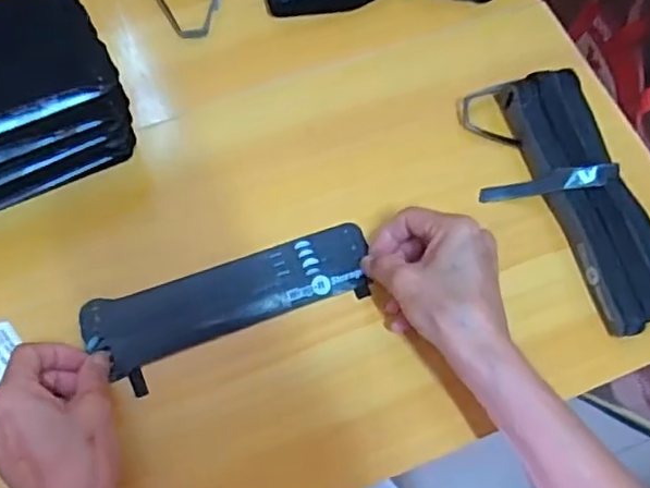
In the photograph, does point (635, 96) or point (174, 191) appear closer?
point (174, 191)

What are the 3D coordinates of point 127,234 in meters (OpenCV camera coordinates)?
(-0.141, -0.006, 0.461)

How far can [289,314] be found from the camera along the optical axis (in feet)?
1.467

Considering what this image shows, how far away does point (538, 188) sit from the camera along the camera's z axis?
488 mm

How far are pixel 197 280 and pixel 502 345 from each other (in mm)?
208

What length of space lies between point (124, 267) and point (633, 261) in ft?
1.142

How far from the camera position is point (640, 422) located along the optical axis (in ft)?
2.990

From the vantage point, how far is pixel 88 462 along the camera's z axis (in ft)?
1.102

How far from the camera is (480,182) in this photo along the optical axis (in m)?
0.499

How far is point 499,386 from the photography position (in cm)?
36.1

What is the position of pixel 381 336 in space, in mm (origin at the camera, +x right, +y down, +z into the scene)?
(36, 62, 441)

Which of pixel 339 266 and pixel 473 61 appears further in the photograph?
pixel 473 61

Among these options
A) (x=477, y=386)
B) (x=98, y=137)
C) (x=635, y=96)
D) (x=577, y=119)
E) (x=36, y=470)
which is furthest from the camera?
(x=635, y=96)

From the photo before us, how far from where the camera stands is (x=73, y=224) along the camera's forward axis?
0.455m

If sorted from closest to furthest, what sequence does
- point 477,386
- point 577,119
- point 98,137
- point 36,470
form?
point 36,470, point 477,386, point 98,137, point 577,119

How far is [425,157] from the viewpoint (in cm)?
50.6

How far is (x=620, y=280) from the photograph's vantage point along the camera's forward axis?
1.486 ft

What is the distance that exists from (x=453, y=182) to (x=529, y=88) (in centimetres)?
8.9

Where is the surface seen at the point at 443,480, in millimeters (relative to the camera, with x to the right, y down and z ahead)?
(158, 322, 889)

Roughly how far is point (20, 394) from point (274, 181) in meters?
0.227

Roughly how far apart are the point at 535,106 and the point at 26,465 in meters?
0.414

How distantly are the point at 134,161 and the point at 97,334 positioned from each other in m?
0.134

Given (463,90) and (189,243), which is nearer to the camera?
(189,243)
